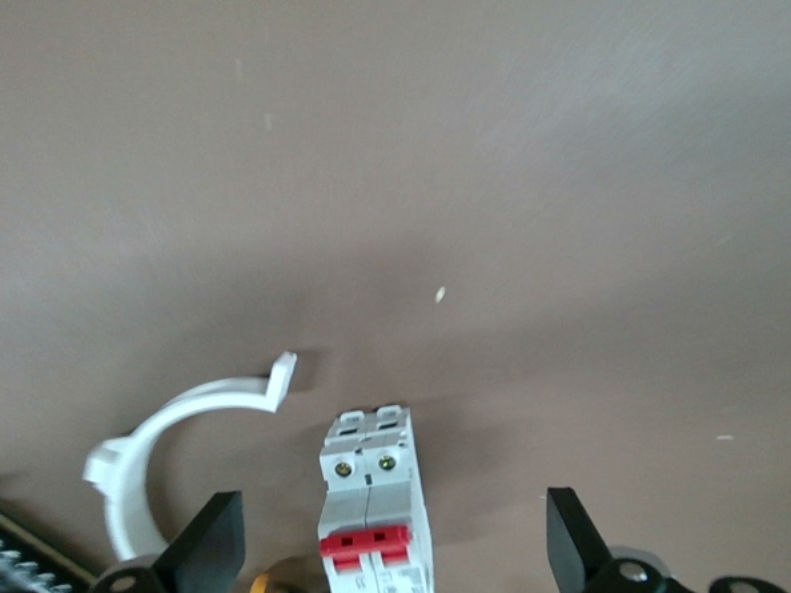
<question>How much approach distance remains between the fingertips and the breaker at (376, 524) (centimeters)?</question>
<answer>I'd say 2.0 centimeters.</answer>
